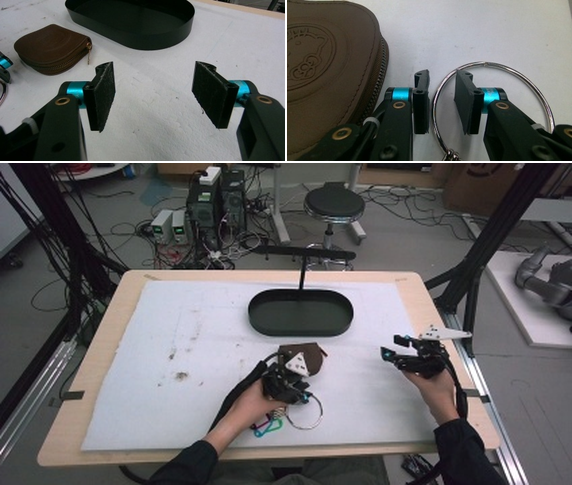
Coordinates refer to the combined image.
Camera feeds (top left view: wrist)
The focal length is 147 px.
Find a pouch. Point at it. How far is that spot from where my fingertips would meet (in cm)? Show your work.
Where the fingertips would meet: at (153, 89), depth ≈ 11.2 cm
Pouch: at (50, 47), depth ≈ 21.7 cm
Ahead = object depth − fingertip depth = 21.7 − 11.2 = 10.5 cm
Right of the fingertips ≈ -14.6 cm
Down from the fingertips ≈ -5.6 cm
Distance = √(ahead² + right² + down²) = √(10.5² + (-14.6)² + (-5.6)²) = 18.8 cm
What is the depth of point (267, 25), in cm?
25.3
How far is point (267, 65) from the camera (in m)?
0.193
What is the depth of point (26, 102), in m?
0.187
